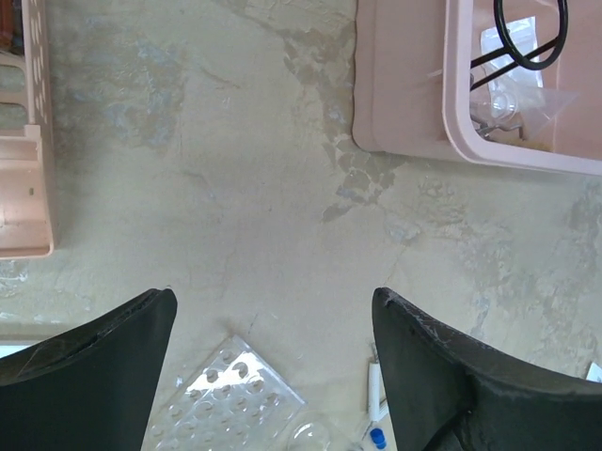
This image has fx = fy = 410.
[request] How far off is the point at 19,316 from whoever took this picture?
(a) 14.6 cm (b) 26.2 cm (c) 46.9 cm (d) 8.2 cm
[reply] (b)
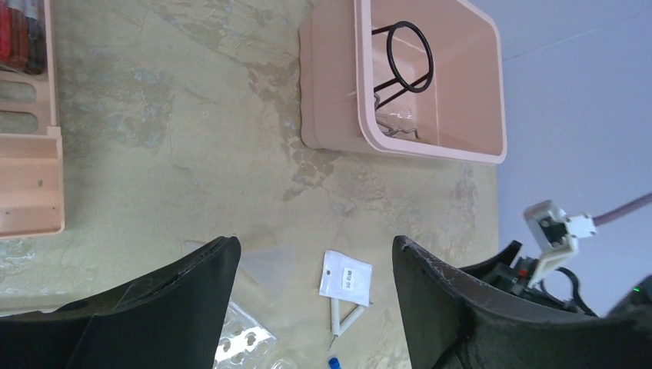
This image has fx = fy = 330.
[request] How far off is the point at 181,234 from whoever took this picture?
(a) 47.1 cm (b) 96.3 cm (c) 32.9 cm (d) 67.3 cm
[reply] (c)
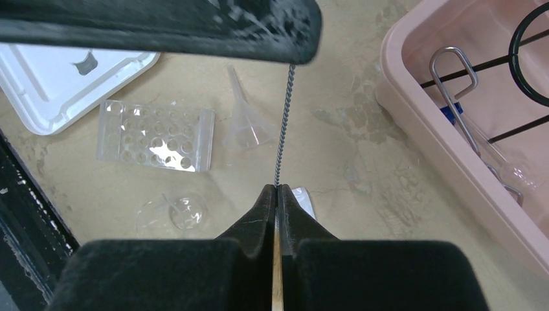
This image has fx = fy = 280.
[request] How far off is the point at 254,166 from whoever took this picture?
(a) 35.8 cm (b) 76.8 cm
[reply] (a)
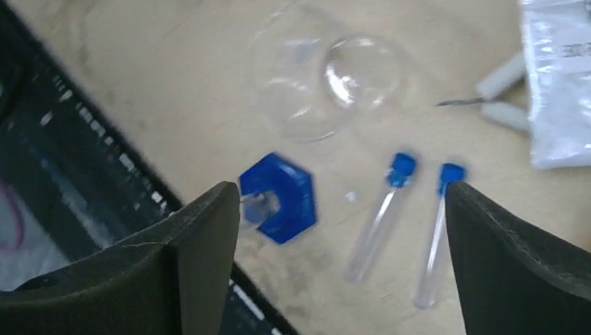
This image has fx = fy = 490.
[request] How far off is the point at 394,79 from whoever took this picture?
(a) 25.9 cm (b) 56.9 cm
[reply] (a)
